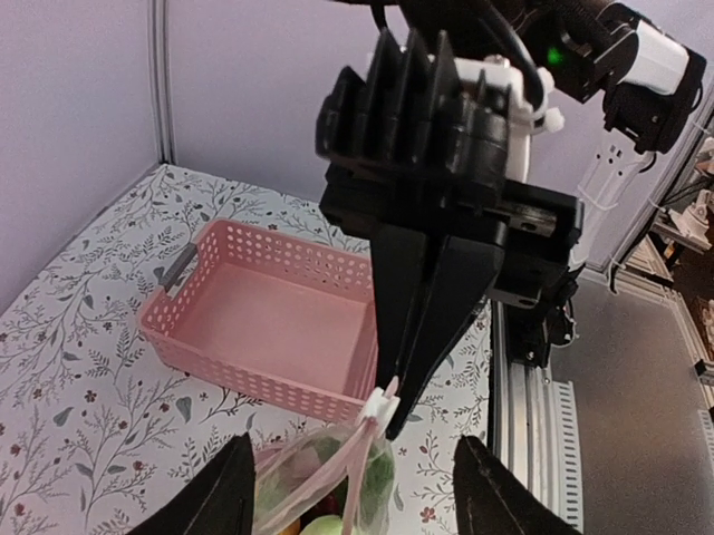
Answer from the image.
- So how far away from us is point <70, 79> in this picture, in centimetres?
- 43.9cm.
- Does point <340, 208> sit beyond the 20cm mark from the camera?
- No.
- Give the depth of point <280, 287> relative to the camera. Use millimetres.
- 545mm.
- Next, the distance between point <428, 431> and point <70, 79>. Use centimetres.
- 73.1cm.
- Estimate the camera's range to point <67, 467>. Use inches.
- 11.7in.
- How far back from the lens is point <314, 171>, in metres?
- 0.730m.
